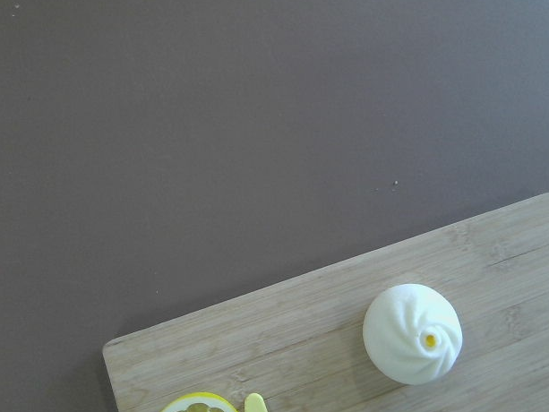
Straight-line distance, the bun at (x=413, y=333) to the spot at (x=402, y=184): 11.3 cm.
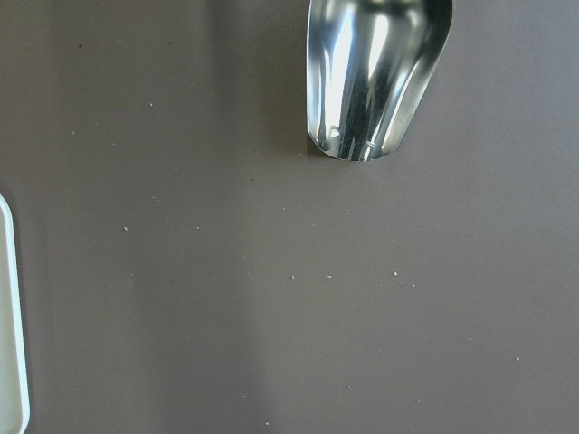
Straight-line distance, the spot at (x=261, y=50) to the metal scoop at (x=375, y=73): 9.0 cm.
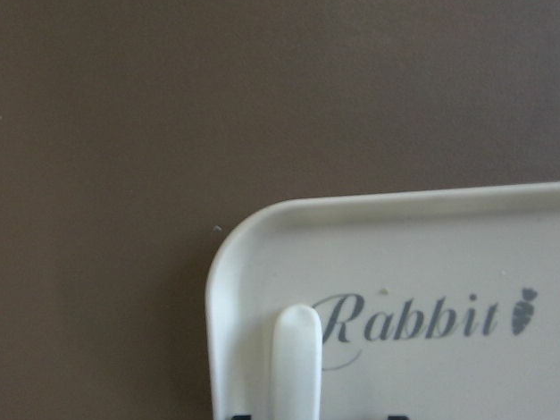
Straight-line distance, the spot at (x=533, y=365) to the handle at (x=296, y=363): 8.7 cm.
